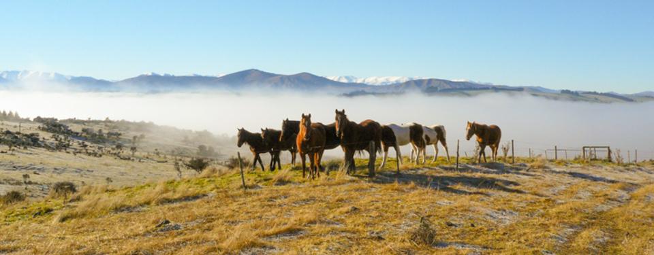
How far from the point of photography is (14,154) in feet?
119

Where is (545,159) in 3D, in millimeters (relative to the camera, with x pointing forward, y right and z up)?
(30375, 14517, -2129)

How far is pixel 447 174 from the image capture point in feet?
65.8

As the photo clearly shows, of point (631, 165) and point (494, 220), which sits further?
point (631, 165)

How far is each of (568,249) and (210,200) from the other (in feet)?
33.3

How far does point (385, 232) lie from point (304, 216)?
214 centimetres

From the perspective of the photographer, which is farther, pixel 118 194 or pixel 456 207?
pixel 118 194

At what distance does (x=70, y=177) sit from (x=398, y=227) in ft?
92.3

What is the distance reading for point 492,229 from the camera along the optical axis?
1073cm

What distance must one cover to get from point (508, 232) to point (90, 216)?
36.4 feet

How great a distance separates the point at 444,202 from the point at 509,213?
185 cm

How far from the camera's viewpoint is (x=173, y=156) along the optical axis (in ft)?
209

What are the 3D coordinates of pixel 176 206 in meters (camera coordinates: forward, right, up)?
(13.87, -4.58, -2.40)

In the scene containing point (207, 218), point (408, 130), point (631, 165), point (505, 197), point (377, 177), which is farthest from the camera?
point (631, 165)

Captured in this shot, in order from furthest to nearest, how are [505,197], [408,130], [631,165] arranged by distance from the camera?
[631,165], [408,130], [505,197]

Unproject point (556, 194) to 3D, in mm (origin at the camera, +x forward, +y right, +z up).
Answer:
(15961, 8009, -2356)

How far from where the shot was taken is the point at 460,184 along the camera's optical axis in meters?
17.0

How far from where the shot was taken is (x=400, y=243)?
9.21 metres

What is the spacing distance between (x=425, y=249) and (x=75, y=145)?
186 feet

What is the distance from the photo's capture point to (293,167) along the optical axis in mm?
22281

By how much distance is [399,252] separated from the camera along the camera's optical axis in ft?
28.9

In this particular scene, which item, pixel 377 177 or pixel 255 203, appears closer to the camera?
pixel 255 203

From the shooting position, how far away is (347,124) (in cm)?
1934
